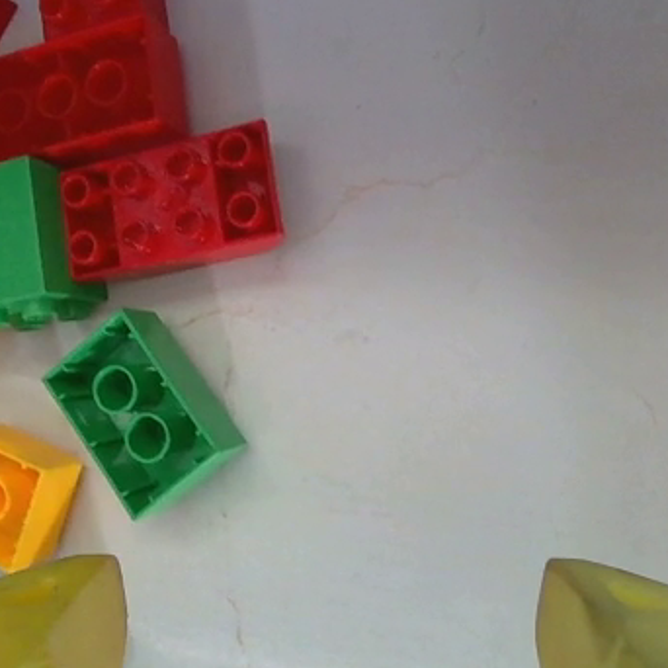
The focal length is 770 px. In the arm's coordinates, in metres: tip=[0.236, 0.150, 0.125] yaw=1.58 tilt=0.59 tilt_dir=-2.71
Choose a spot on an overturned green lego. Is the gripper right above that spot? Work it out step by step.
Overturned green lego: at (143, 411)
Going straight down, the gripper lands at: (445, 477)
Error right in the image ≈ -0.078 m
Error up in the image ≈ 0.017 m
Image right, in the arm's axes = (cos(yaw), sin(yaw)) = (cos(1.58), sin(1.58)) = (-0.009, 1.000)
Image up, in the arm's axes = (-sin(yaw), cos(yaw)) = (-1.000, -0.009)
Move = error right * image right + error up * image up = -0.078 * (-0.009, 1.000) + 0.017 * (-1.000, -0.009) = (-0.016, -0.078) m
New position = tip + move = (0.236, 0.150) + (-0.016, -0.078) = (0.220, 0.072) m
Length of the move = sqrt((-0.016)^2 + (-0.078)^2) = 0.080 m
Lined up (within 0.02 m)? 0.080 >= 0.02, so no
